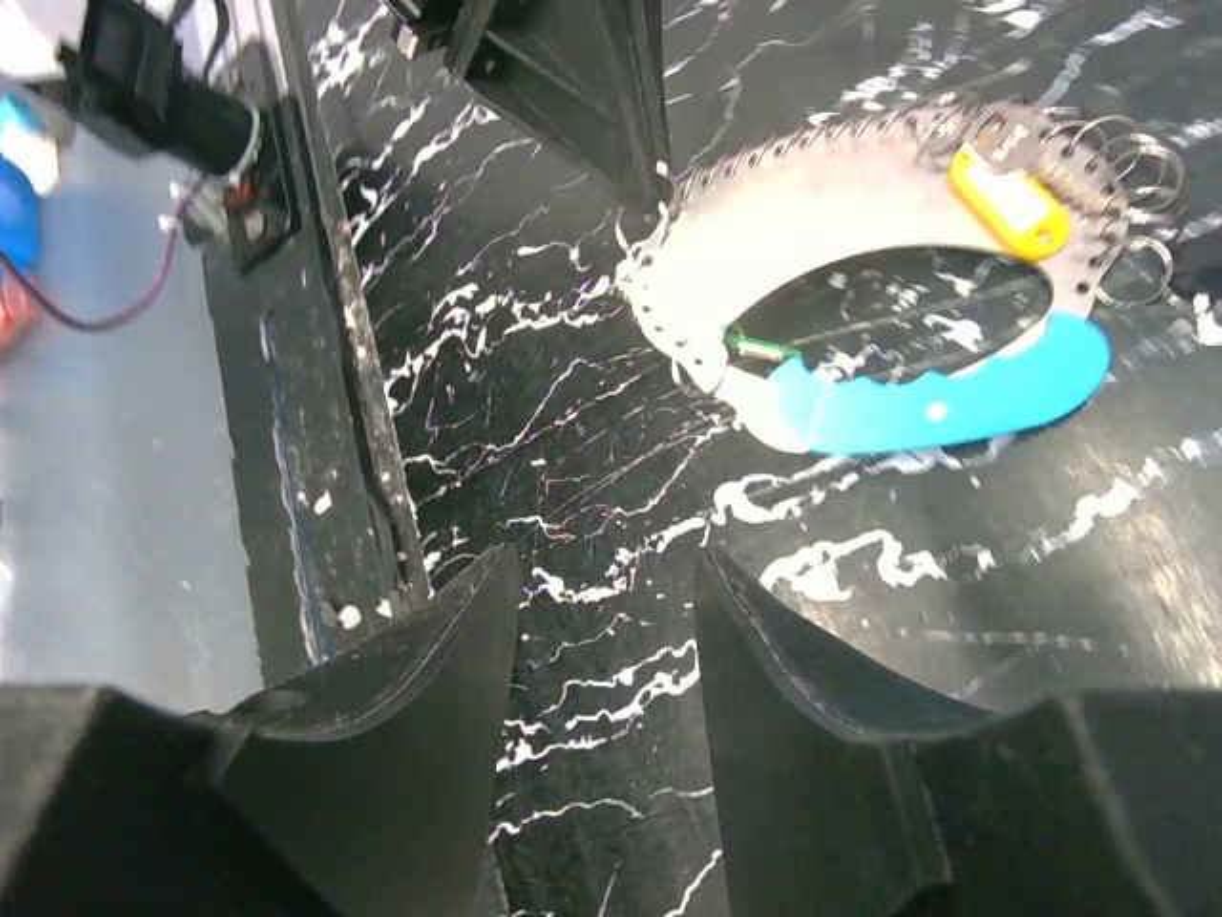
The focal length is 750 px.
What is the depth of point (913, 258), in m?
0.295
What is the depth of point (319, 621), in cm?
45.4
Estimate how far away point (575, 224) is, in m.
0.391
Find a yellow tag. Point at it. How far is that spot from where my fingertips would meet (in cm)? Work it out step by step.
Where the fingertips would meet: pixel (604, 565), depth ≈ 14.9 cm
Yellow tag: pixel (1020, 211), depth ≈ 25.6 cm
Ahead = object depth − fingertip depth = 25.6 − 14.9 = 10.7 cm
Right of the fingertips ≈ 14.3 cm
Down from the fingertips ≈ -10.8 cm
Total distance = √(ahead² + right² + down²) = √(10.7² + 14.3² + (-10.8)²) = 20.9 cm
